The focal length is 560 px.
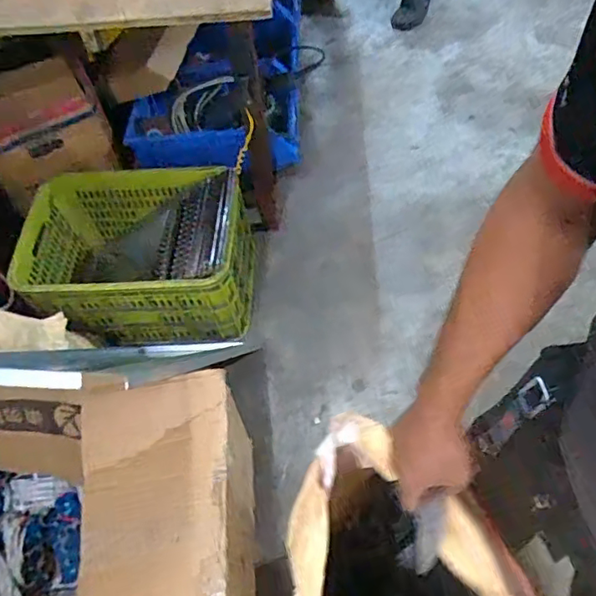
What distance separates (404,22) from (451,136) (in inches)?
23.87

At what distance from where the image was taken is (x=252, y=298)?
144.9cm

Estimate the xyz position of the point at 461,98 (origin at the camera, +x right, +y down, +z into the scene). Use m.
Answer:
(0.581, -0.708, 1.934)

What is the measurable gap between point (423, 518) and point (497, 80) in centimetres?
180.3

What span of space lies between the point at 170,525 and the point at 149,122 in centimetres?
104.0

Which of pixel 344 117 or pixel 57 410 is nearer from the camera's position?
pixel 57 410

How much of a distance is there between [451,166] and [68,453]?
1375 millimetres

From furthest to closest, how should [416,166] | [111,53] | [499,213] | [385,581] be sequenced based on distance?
[416,166] → [111,53] → [385,581] → [499,213]

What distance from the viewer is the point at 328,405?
4.506 feet

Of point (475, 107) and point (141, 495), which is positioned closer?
point (141, 495)

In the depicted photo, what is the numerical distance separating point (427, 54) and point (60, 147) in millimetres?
1355

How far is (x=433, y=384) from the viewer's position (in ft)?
1.82

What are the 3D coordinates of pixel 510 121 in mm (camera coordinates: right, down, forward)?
(710, -590, 1824)

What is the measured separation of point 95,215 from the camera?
4.822 ft

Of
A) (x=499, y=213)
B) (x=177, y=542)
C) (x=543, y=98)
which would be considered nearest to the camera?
(x=499, y=213)

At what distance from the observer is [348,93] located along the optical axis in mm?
1816

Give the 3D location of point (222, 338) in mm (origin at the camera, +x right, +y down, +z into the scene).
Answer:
(-200, 109, 1487)

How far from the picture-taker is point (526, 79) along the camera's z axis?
1.95 meters

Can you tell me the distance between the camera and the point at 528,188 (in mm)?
421

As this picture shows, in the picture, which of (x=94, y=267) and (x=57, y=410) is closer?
(x=57, y=410)

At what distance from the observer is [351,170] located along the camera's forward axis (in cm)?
166.8

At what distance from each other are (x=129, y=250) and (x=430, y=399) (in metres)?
1.18

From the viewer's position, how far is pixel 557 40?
203.5cm
